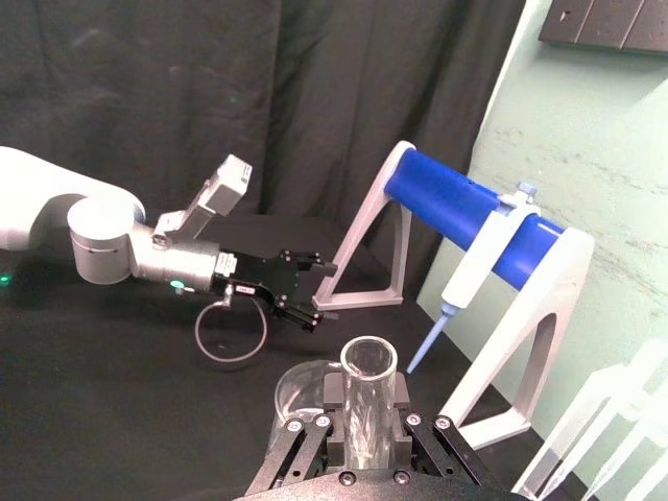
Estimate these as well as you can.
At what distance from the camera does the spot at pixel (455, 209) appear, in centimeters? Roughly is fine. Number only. 48
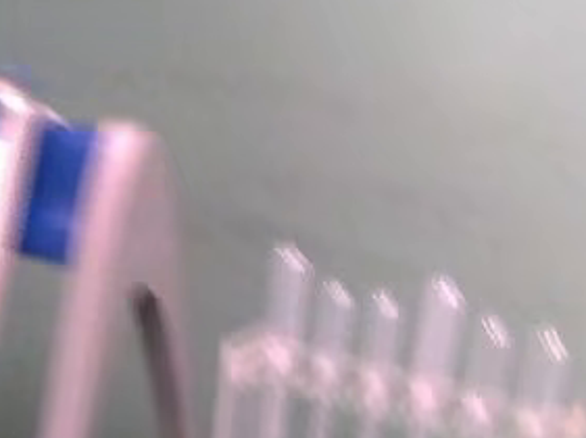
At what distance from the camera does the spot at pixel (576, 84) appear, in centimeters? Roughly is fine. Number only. 67
